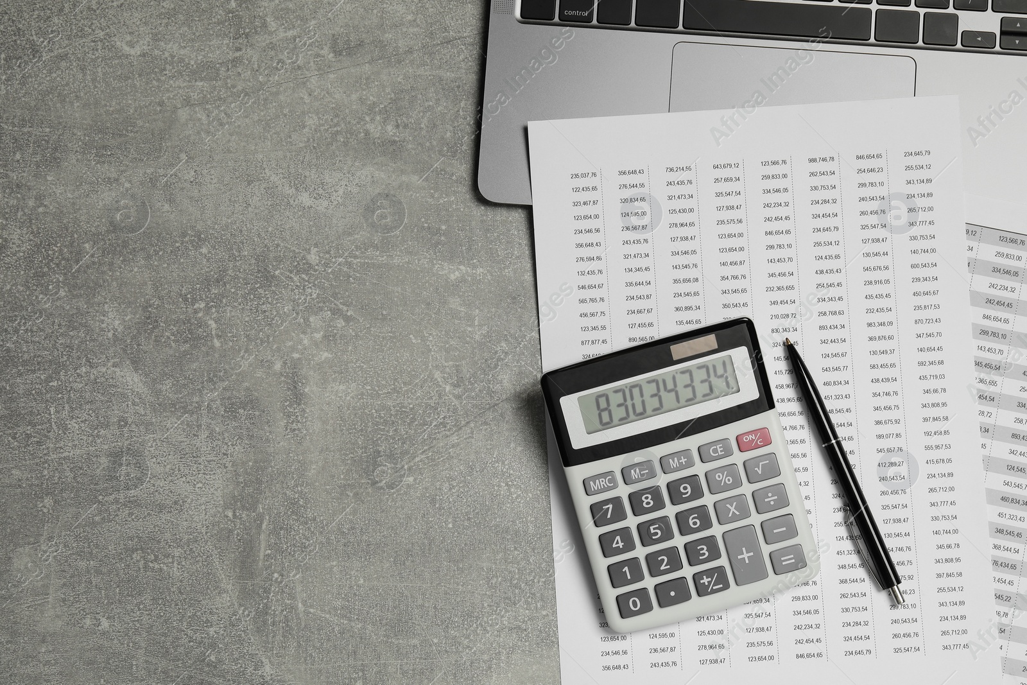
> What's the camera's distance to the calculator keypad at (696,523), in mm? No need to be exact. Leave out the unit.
365
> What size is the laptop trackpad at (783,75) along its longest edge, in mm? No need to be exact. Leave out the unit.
121
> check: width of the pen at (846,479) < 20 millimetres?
Yes.
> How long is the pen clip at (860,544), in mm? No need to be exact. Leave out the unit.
45
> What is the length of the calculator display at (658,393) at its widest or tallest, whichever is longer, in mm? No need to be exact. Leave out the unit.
75
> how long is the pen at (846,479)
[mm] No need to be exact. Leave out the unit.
140
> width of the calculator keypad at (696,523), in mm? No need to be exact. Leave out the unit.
91
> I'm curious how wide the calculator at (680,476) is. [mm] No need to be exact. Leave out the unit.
103
